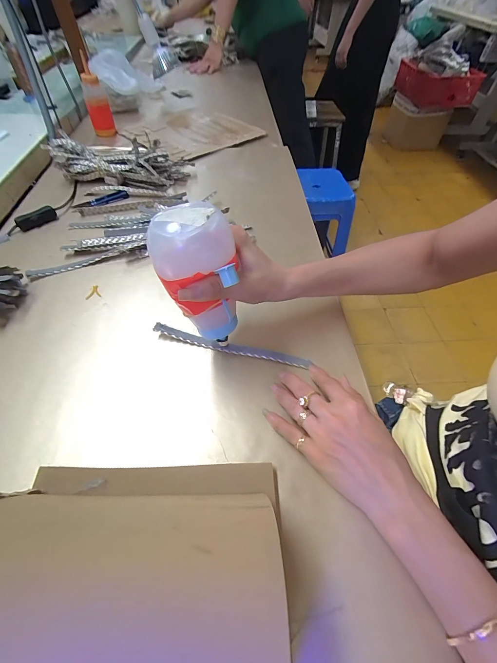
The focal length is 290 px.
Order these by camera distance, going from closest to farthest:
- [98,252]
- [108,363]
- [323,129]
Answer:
[108,363] → [98,252] → [323,129]

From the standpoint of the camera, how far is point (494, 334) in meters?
1.218

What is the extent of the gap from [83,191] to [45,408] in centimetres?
43.8

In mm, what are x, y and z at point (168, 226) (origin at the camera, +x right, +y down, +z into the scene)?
(-60, -79, 215)

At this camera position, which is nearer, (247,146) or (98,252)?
(98,252)

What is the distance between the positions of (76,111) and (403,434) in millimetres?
1024

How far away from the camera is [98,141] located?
2.368ft

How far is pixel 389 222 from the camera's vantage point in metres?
1.875

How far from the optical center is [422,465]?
0.939ft

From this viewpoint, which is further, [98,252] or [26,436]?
[98,252]

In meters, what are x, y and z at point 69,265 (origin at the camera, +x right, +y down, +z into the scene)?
(-0.260, -0.095, 0.416)

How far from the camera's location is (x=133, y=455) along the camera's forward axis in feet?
0.875

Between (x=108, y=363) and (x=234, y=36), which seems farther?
(x=234, y=36)

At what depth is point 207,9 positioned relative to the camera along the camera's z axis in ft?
4.849

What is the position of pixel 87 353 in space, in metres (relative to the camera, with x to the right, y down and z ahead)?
(-0.191, 0.026, 0.340)

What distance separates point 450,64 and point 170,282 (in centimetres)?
281.4

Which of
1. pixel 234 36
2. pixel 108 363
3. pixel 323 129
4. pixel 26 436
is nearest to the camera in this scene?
pixel 26 436

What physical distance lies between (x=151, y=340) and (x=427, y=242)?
350 millimetres

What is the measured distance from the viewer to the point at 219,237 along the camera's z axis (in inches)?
9.17

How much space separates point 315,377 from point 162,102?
1.004 meters

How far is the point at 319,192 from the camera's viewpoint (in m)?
1.109

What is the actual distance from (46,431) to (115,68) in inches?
36.97

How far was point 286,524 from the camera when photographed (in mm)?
238
